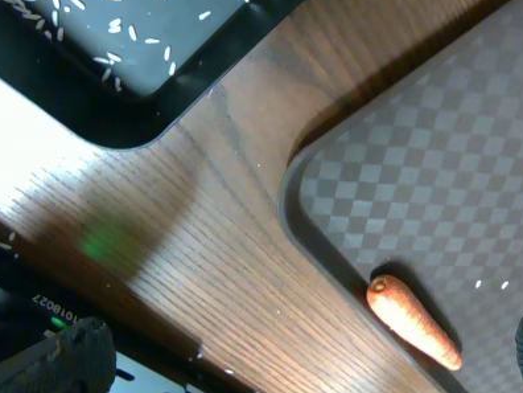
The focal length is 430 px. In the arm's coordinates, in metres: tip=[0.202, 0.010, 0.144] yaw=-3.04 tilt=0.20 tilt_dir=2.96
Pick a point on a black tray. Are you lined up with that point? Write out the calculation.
Black tray: pixel (119, 121)
Where the gripper would land: (255, 111)
Offset right in the picture ≈ -0.064 m
Offset up in the picture ≈ 0.005 m (as if seen from straight overhead; perspective puts the point's pixel below the landing spot)
Picture right, in the arm's axes = (cos(yaw), sin(yaw)) = (cos(-3.04), sin(-3.04)) = (-0.995, -0.101)
Picture up, in the arm's axes = (-sin(yaw), cos(yaw)) = (0.101, -0.995)
Move = offset right × picture right + offset up × picture up = -0.064 × (-0.995, -0.101) + 0.005 × (0.101, -0.995) = (0.064, 0.001) m
New position = tip + move = (0.202, 0.010) + (0.064, 0.001) = (0.266, 0.011) m
Distance to move = √(0.064² + 0.001²) = 0.064 m
Lined up (within 0.02 m)? 0.064 ≥ 0.02, so no
